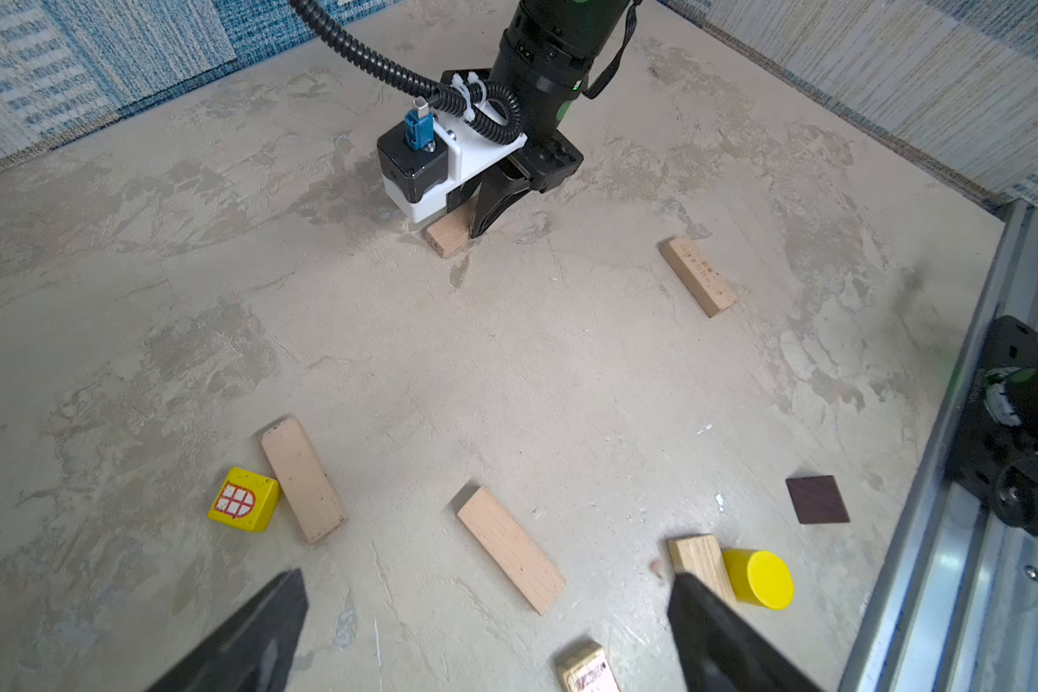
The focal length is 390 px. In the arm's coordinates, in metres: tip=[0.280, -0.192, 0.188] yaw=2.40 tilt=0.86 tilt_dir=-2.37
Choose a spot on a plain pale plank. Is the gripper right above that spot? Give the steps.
Plain pale plank: at (518, 556)
Spot straight below the gripper: (465, 525)
Offset right in the image ≈ 0.034 m
Offset up in the image ≈ -0.016 m
Image right, in the arm's axes = (cos(yaw), sin(yaw)) = (cos(2.40), sin(2.40)) = (-0.737, 0.675)
Image up, in the arm's axes = (-sin(yaw), cos(yaw)) = (-0.675, -0.737)
Move = offset right × image right + offset up × image up = 0.034 × (-0.737, 0.675) + (-0.016) × (-0.675, -0.737) = (-0.014, 0.035) m
Target = tip + move = (0.280, -0.192) + (-0.014, 0.035) = (0.266, -0.157) m
Length of the move = √((-0.014)² + 0.035²) = 0.038 m
Lined up (within 0.02 m)? 0.038 ≥ 0.02, so no
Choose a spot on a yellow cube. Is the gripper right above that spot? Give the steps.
Yellow cube: at (245, 503)
Spot straight below the gripper: (465, 525)
Offset right in the image ≈ -0.133 m
Offset up in the image ≈ 0.014 m
Image right, in the arm's axes = (cos(yaw), sin(yaw)) = (cos(2.40), sin(2.40)) = (-0.737, 0.675)
Image up, in the arm's axes = (-sin(yaw), cos(yaw)) = (-0.675, -0.737)
Move = offset right × image right + offset up × image up = -0.133 × (-0.737, 0.675) + 0.014 × (-0.675, -0.737) = (0.089, -0.100) m
Target = tip + move = (0.280, -0.192) + (0.089, -0.100) = (0.369, -0.292) m
Length of the move = √(0.089² + (-0.100)²) = 0.134 m
Lined up (within 0.02 m)? 0.134 ≥ 0.02, so no
